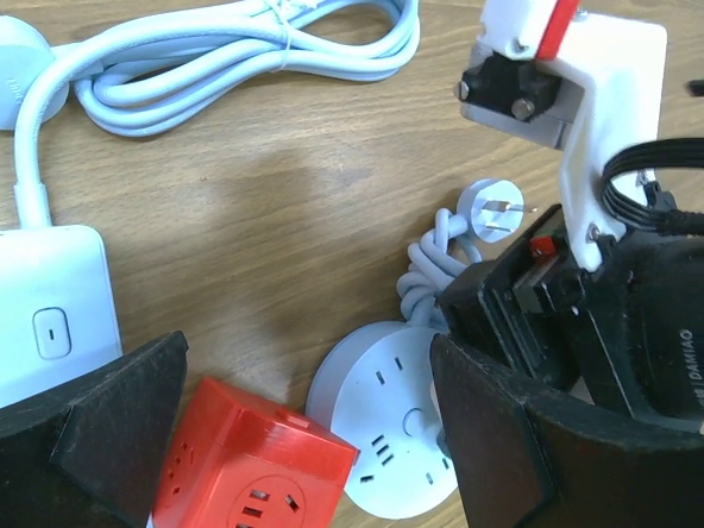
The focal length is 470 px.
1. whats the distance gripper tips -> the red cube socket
5.9cm
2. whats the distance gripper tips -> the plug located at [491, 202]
16.1cm
